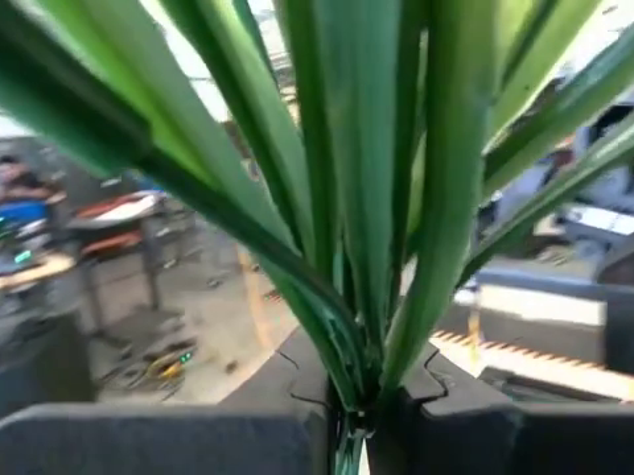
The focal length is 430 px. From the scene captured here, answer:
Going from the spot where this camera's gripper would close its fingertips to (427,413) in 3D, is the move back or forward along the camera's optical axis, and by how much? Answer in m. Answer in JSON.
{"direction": "back", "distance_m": 0.055}

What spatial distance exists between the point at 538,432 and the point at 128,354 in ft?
10.725

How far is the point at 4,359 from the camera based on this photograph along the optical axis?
1836 millimetres

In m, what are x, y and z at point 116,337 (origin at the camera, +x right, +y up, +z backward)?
(-1.458, -0.725, -3.050)

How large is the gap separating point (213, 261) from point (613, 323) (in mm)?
4145

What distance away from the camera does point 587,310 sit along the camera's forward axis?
987mm

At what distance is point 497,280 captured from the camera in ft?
3.529

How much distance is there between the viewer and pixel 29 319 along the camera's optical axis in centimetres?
222.8

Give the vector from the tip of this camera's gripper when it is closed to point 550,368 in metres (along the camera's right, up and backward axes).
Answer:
(0.451, -0.239, -0.738)

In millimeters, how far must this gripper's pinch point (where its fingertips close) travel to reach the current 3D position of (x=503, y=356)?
913

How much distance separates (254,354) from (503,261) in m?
2.030

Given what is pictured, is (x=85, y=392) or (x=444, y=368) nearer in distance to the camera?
(x=444, y=368)

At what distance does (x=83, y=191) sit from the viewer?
9.071ft

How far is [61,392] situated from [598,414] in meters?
2.482

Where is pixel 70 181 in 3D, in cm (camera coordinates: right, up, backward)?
(-157.9, 36.0, -268.1)

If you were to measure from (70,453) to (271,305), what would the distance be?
355.8 cm

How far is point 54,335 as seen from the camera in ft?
6.718

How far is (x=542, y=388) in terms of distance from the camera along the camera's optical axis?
2.580 ft

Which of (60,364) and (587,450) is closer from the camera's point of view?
(587,450)

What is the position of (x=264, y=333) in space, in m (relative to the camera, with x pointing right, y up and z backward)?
(-0.379, -0.689, -3.066)

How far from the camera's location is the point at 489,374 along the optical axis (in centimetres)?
84.6

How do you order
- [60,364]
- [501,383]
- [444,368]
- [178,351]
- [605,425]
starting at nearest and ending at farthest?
[605,425] → [444,368] → [501,383] → [60,364] → [178,351]

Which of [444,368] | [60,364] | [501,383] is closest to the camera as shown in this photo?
[444,368]

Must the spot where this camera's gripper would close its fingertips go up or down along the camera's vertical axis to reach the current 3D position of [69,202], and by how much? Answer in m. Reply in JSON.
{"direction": "up", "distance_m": 0.247}

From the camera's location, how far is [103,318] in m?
3.213

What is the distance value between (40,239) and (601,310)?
287.3cm

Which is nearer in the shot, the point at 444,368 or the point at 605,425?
the point at 605,425
